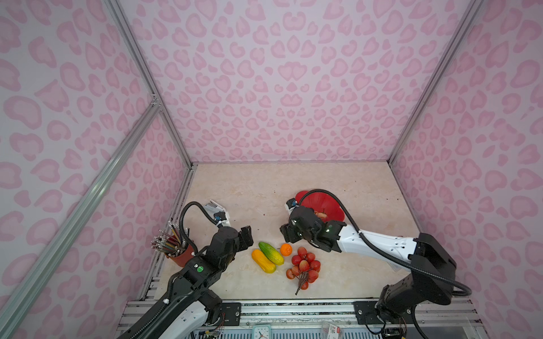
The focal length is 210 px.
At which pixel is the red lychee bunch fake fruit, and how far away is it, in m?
(305, 268), 0.766 m
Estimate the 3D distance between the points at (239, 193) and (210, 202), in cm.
14.9
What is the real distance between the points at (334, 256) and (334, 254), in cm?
1.0
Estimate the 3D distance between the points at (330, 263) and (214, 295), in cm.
45.7
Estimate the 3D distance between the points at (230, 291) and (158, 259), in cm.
37.8
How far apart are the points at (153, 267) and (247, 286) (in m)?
0.433
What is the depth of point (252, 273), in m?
0.840
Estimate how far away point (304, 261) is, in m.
0.785
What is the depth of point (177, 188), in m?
1.160
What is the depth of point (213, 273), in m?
0.547
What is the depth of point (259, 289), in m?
0.806
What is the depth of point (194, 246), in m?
0.582
